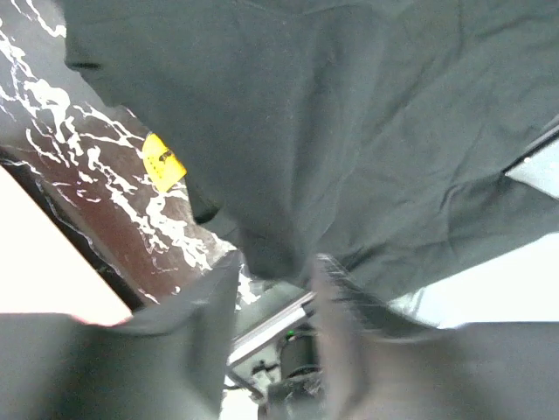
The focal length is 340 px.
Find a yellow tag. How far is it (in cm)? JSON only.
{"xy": [166, 171], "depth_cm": 30.6}
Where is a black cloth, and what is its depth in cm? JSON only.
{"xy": [350, 130], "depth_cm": 32.8}
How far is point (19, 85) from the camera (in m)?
0.317
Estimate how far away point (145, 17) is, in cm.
29.0
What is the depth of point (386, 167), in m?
0.349
